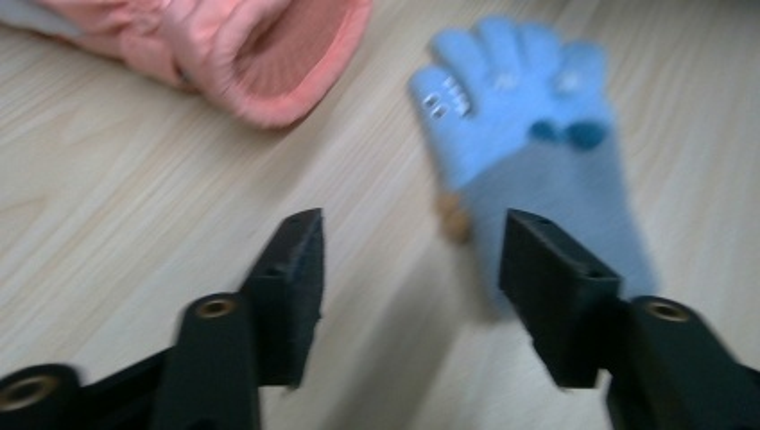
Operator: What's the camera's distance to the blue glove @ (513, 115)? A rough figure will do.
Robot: Approximately 15cm
